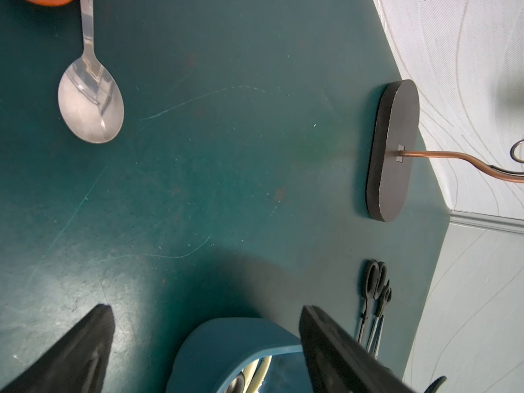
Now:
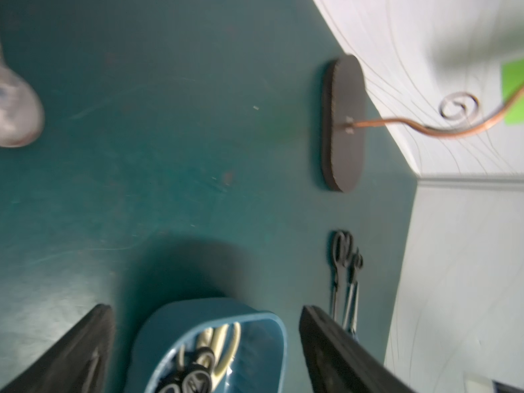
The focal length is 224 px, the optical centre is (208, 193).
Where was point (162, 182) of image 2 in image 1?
[220, 193]
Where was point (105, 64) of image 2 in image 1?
[185, 66]
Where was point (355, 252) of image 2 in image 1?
[385, 284]
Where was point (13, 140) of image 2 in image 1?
[96, 135]
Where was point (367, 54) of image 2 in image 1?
[424, 81]
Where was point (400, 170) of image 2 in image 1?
[435, 203]
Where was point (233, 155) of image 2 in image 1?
[287, 172]
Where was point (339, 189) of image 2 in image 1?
[381, 218]
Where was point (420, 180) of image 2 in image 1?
[452, 216]
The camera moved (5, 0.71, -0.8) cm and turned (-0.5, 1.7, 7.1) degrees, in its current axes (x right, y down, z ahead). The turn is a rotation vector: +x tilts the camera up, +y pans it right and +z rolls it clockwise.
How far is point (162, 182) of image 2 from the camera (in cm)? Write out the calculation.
Match in image 1: (220, 193)
Lens distortion: small
With the camera's turn undone = (220, 193) rotated by (0.5, -1.7, -7.1) degrees = (213, 190)
Parallax in x = 213 - 162 = 51 px
Pixels from centre = 213 - 208 = 5 px
Depth = (focal length * move right - pixels from centre * move ahead) / parallax = (224 * 5 - 5 * (-0.8)) / 51 = (1120 - (-4)) / 51 = 1124 / 51 = 22.0 cm
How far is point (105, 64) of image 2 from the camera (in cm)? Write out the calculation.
Match in image 1: (185, 66)
Lens distortion: small, but non-square pixels can throw off triangulation
Depth by eye ≈ 18.5 cm
